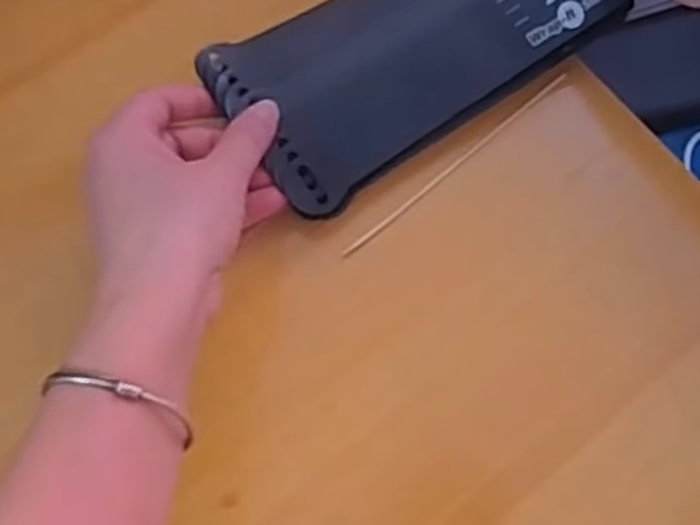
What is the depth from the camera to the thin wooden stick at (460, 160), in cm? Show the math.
Edge pixels: (342, 257), (566, 74)
Real size across the view ≈ 13.8 cm
Size in the image = √((566 - 342)² + (257 - 74)²) = 289 px
Focal length ≈ 830 px
Depth = focal length · real size / size in the image = 830 · 13.8 / 289 = 39.6 cm
